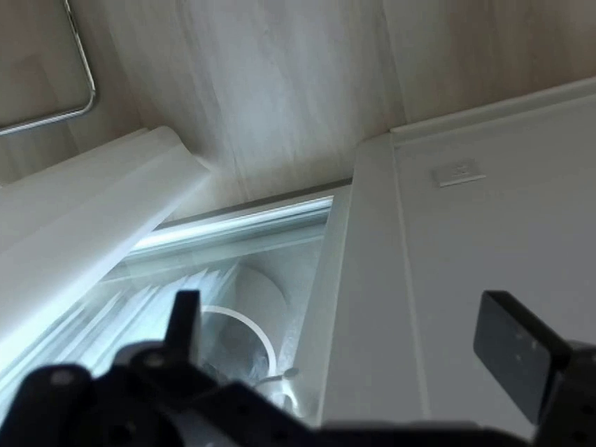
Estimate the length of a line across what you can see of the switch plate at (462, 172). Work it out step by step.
True span ≈ 7.2 cm
Edges: (434, 179), (478, 168)
Apparent span = √((478 - 434)² + (179 - 168)²) = 45 px
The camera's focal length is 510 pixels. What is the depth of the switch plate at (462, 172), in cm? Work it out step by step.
Distance from the camera = focal length × true span / apparent span = 510 × 7.2 / 45 = 81.6 cm
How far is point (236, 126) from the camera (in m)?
1.41
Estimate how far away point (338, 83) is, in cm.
130.9
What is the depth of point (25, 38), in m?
1.46
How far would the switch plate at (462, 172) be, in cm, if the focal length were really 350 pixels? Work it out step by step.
Distance from the camera = focal length × true span / apparent span = 350 × 7.2 / 45 = 56.0 cm
